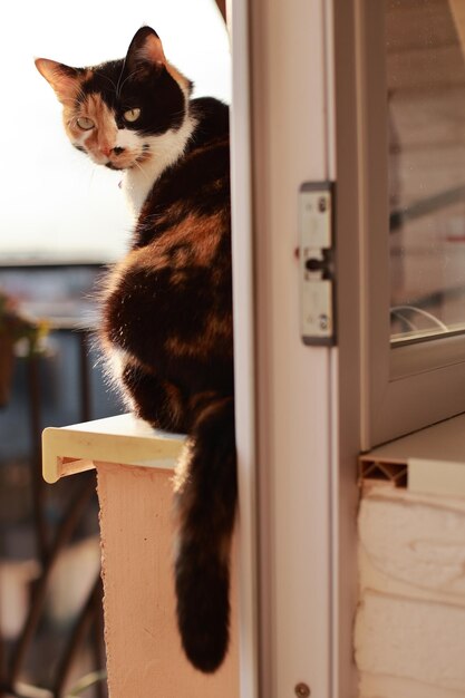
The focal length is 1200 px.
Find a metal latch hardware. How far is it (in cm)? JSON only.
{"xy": [317, 263], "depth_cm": 92.9}
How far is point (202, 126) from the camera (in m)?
1.28
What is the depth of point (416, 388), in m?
1.09
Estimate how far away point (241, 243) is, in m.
0.95
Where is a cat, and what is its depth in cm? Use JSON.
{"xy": [170, 299], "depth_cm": 112.9}
